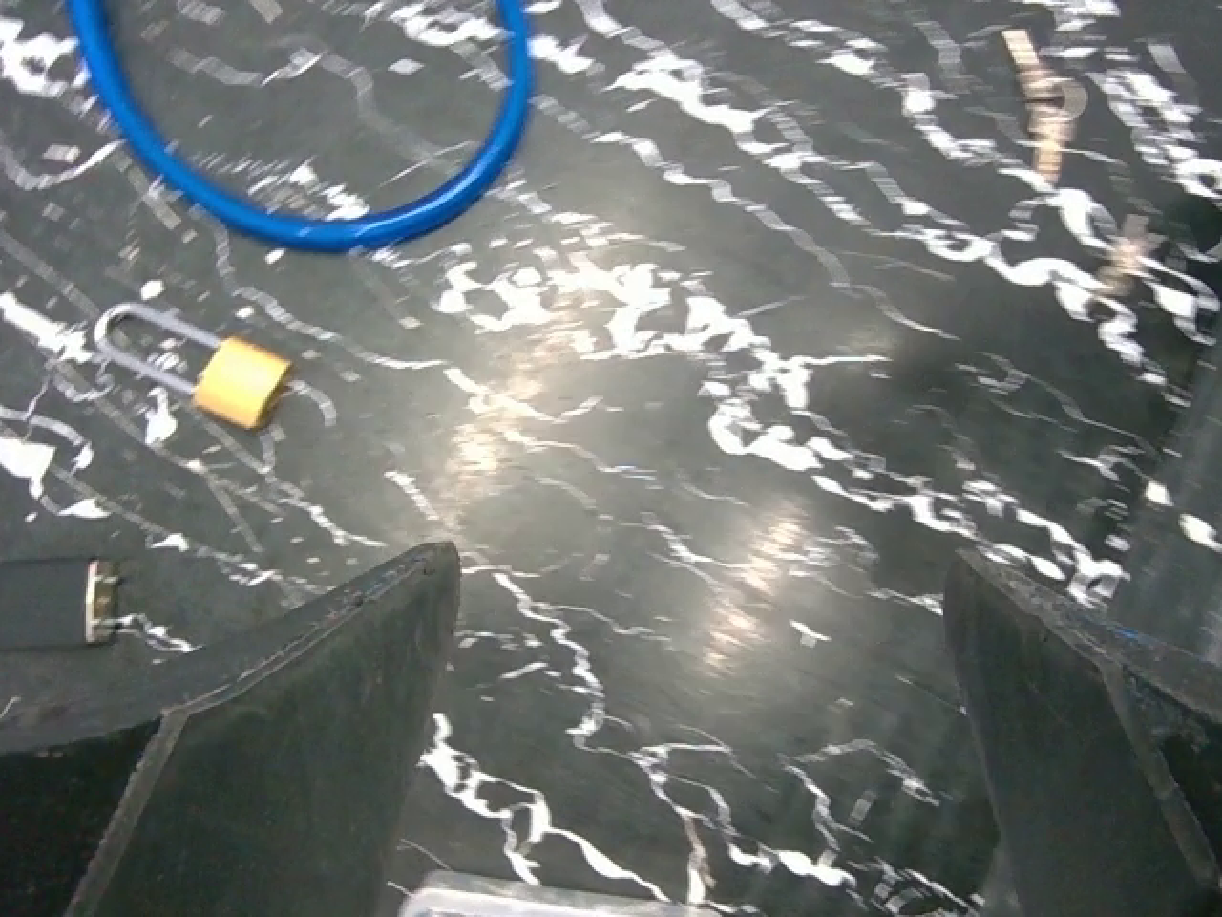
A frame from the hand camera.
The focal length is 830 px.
longest side of the small brass padlock seen at (233, 392) ... 79 millimeters
the small brass padlock seen at (233, 392) aperture needed ... 27 millimeters
depth reading for the small brass padlock seen at (233, 392) ... 324 millimeters
